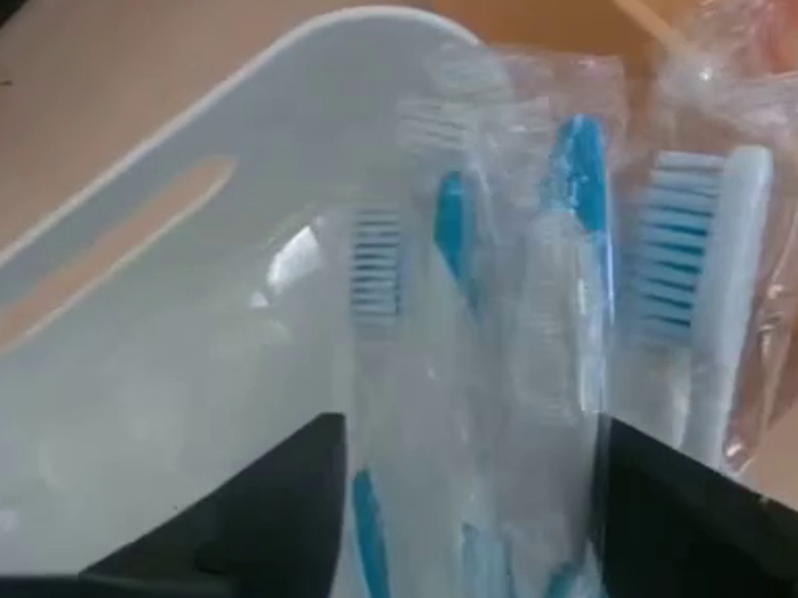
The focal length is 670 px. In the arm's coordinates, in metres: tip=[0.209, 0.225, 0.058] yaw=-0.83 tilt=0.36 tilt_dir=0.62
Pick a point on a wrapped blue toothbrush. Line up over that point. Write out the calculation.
Wrapped blue toothbrush: pixel (516, 300)
Where the gripper would land: (474, 442)
Offset right in the picture ≈ 0.004 m
Offset up in the picture ≈ 0.022 m
Picture right, in the arm's axes = (cos(yaw), sin(yaw)) = (cos(-0.83), sin(-0.83)) = (0.675, -0.738)
Picture up, in the arm's axes = (-sin(yaw), cos(yaw)) = (0.738, 0.675)
Move = offset right × picture right + offset up × picture up = 0.004 × (0.675, -0.738) + 0.022 × (0.738, 0.675) = (0.019, 0.012) m
New position = tip + move = (0.209, 0.225) + (0.019, 0.012) = (0.228, 0.237) m
Distance to move = √(0.019² + 0.012²) = 0.022 m
Lined up before moving (within 0.02 m)? 0.022 ≥ 0.02, so no
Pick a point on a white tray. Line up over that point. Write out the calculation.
White tray: pixel (60, 403)
Where the gripper would land: (474, 442)
Offset right in the picture ≈ -0.096 m
Offset up in the picture ≈ 0.000 m
Picture right, in the arm's axes = (cos(yaw), sin(yaw)) = (cos(-0.83), sin(-0.83)) = (0.675, -0.738)
Picture up, in the arm's axes = (-sin(yaw), cos(yaw)) = (0.738, 0.675)
Move = offset right × picture right + offset up × picture up = -0.096 × (0.675, -0.738) + 0.000 × (0.738, 0.675) = (-0.065, 0.071) m
New position = tip + move = (0.209, 0.225) + (-0.065, 0.071) = (0.144, 0.296) m
Distance to move = √((-0.065)² + 0.071²) = 0.096 m
Lined up before moving (within 0.02 m)? 0.096 ≥ 0.02, so no
